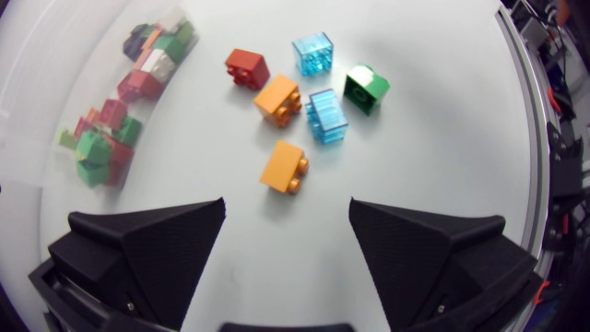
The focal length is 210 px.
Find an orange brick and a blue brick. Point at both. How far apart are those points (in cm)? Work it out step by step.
Orange brick: pixel (288, 164), depth ≈ 13.8 cm
Blue brick: pixel (314, 47), depth ≈ 16.1 cm
Difference across the image ≈ 9.9 cm
Depth difference = 16.1 - 13.8 = 2.3 cm
Distance = √(difference across the image² + depth difference²) = √(9.9² + 2.3²) = 10.2 cm
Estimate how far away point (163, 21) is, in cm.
16.2
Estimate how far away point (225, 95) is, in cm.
19.6
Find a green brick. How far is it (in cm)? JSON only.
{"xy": [367, 86], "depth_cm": 14.4}
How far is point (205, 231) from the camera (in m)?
0.08
